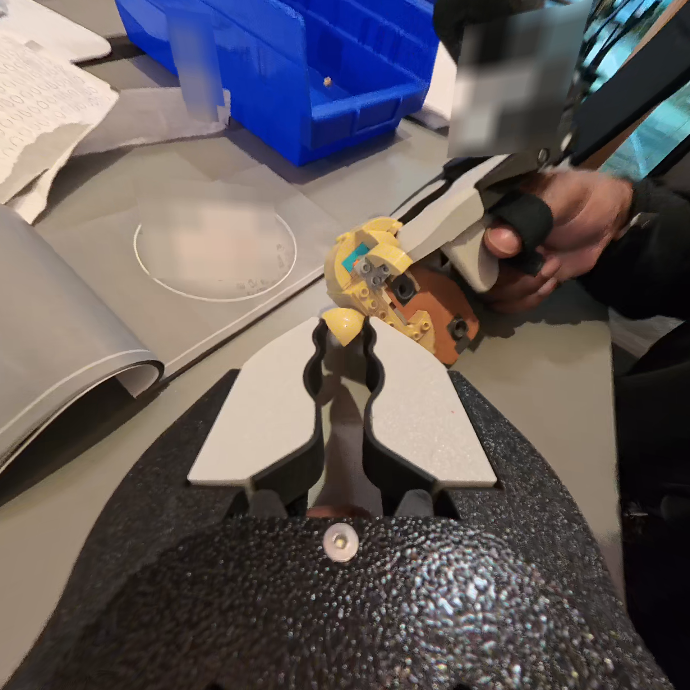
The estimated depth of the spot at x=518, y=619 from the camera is 0.041m.
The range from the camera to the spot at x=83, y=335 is 0.126m.
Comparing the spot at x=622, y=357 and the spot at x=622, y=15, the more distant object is the spot at x=622, y=15.
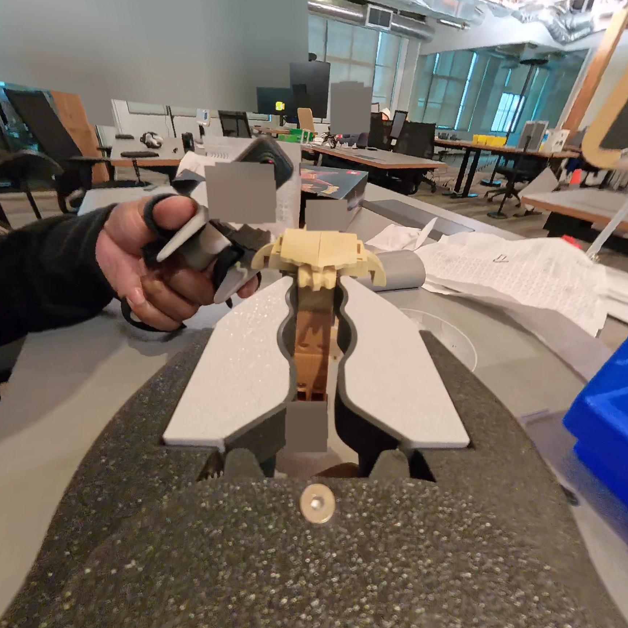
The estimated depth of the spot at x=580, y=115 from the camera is 4.727m.
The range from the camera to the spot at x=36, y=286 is 0.242m.
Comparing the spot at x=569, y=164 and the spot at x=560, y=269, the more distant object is the spot at x=569, y=164.
